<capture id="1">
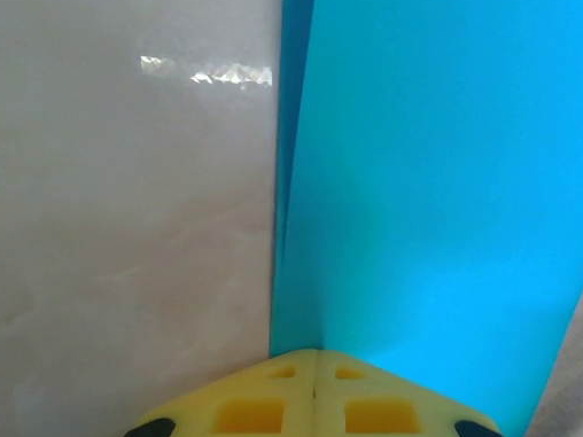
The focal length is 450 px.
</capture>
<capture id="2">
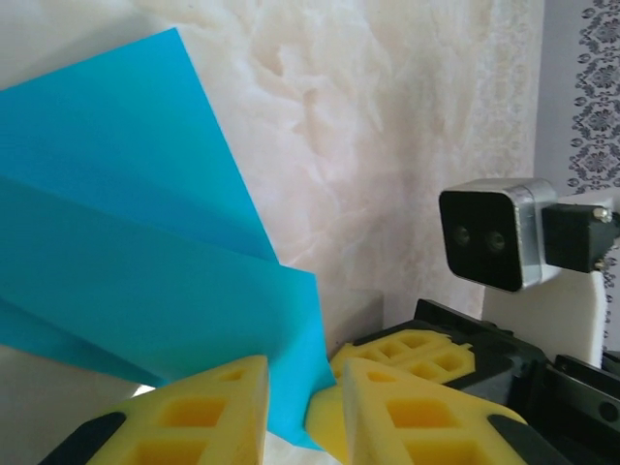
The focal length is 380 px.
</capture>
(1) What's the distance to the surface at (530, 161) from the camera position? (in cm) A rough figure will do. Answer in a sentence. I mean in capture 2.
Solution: The distance from the camera to the surface at (530, 161) comes out to 52 centimeters.
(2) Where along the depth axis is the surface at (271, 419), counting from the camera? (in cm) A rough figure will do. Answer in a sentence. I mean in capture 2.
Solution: The surface at (271, 419) has a depth from the camera of 12 centimeters.
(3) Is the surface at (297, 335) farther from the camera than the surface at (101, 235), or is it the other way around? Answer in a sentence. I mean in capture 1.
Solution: Of the surface at (297, 335) and the surface at (101, 235), the more distant from the viewpoint is the surface at (297, 335).
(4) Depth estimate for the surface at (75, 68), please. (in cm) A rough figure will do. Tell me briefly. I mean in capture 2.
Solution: The surface at (75, 68) is at a depth of 7 centimeters.
